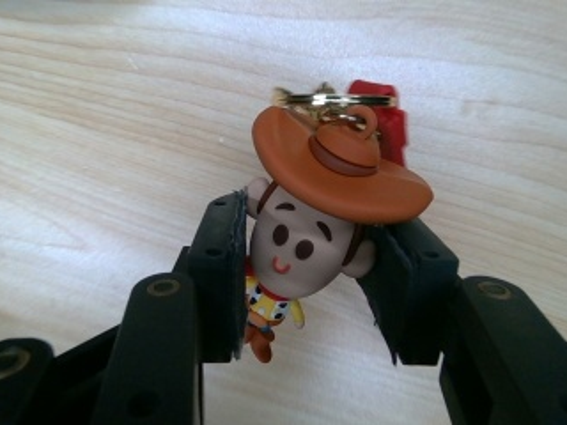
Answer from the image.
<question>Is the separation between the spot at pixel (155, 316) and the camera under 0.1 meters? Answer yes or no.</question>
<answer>Yes</answer>
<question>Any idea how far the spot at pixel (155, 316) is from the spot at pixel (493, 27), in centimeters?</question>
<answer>My estimate is 17.8 centimeters.</answer>
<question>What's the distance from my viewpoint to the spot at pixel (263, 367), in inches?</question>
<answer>Depth: 6.7 inches.</answer>
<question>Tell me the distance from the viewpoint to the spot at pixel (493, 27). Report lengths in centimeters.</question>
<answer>Its depth is about 16.5 centimeters.</answer>
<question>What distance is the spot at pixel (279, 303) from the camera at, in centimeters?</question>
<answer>Around 10.2 centimeters.</answer>
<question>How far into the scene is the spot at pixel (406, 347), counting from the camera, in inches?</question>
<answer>Approximately 3.2 inches.</answer>
